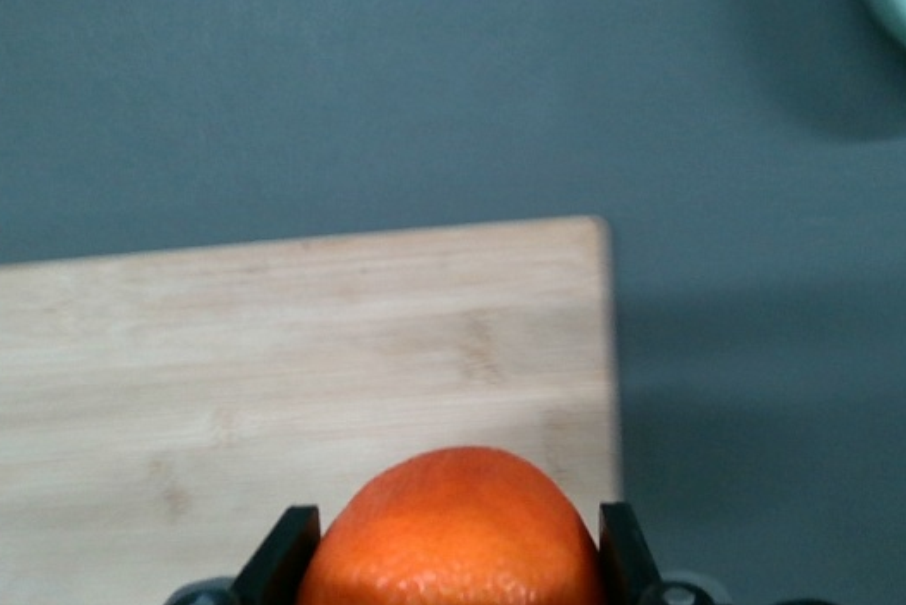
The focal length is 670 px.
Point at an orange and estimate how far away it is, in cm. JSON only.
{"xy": [453, 593], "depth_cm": 11.8}
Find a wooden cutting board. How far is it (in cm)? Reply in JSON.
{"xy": [147, 404], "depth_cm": 30.6}
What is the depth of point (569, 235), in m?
0.287
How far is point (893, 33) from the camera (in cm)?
27.8
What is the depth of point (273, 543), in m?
0.137
